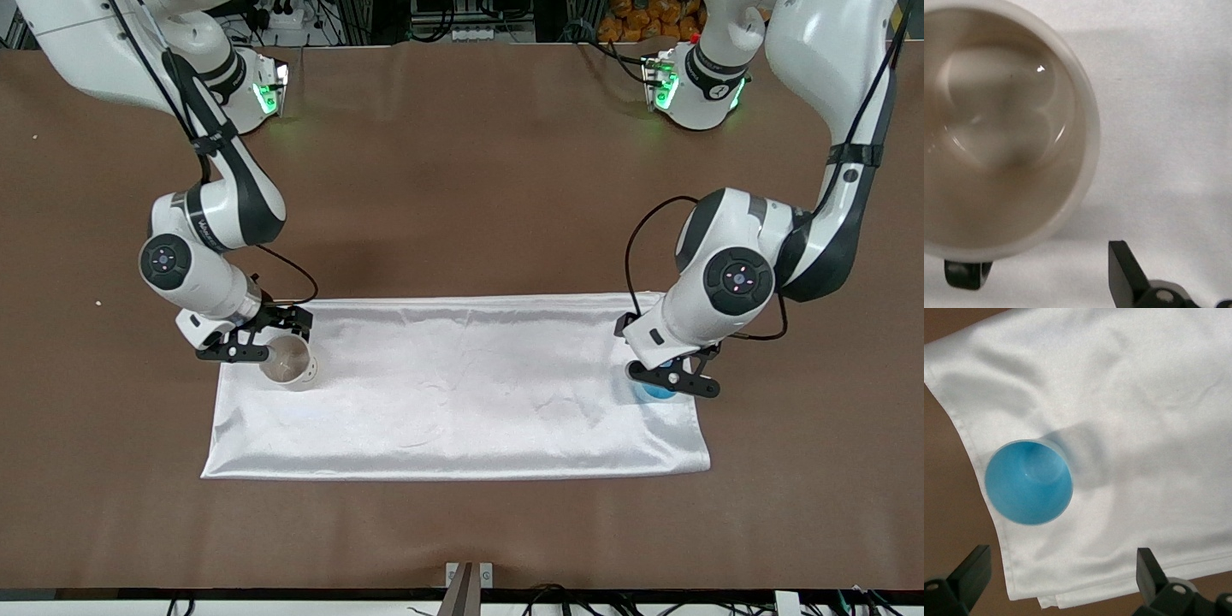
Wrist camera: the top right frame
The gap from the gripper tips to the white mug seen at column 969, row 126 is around 7.1 cm.
